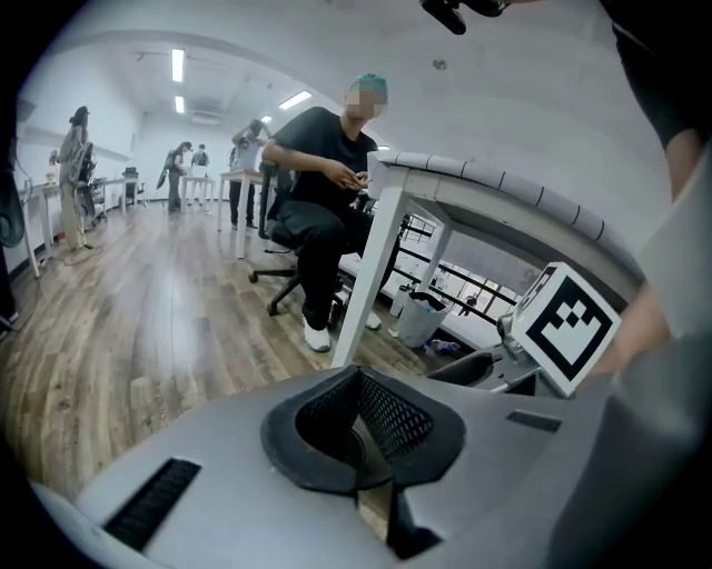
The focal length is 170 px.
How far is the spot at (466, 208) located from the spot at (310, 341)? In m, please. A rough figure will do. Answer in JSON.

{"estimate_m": 0.73}

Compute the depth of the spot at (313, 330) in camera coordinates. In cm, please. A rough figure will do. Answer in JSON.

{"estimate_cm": 75}

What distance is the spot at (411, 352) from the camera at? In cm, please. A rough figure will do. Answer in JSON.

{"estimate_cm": 86}

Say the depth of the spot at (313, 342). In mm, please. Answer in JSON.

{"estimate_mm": 712}

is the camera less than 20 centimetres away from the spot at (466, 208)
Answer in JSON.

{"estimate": false}

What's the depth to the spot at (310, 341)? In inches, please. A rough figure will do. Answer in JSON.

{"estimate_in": 28}

